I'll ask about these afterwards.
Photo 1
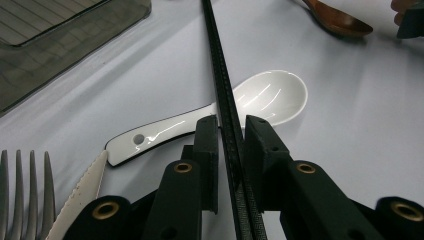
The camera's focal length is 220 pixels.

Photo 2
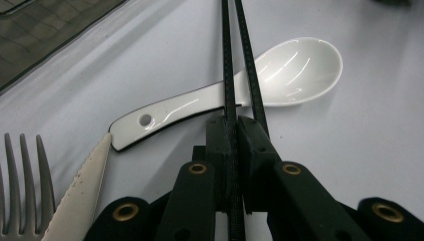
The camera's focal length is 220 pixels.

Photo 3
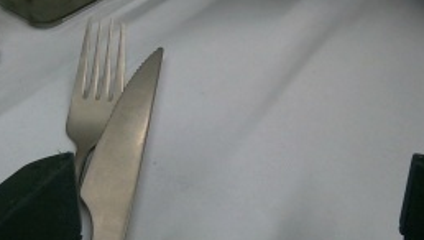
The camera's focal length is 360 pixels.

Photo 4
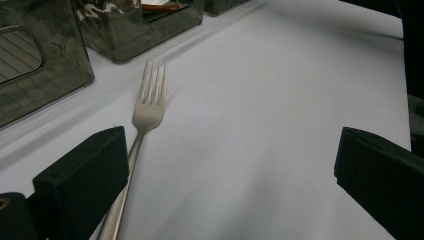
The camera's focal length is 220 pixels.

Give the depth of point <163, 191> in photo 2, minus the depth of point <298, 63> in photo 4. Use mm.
-165 mm
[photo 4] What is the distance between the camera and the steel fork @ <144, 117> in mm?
174 mm
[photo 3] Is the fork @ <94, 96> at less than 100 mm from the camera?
no
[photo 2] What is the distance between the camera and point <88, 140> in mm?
110 mm
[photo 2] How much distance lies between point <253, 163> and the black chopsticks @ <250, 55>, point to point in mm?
80 mm
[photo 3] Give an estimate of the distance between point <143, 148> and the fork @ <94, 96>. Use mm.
40 mm
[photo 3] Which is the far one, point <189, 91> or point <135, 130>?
point <189, 91>
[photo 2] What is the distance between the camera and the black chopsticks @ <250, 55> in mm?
132 mm
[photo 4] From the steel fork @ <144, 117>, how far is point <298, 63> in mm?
199 mm
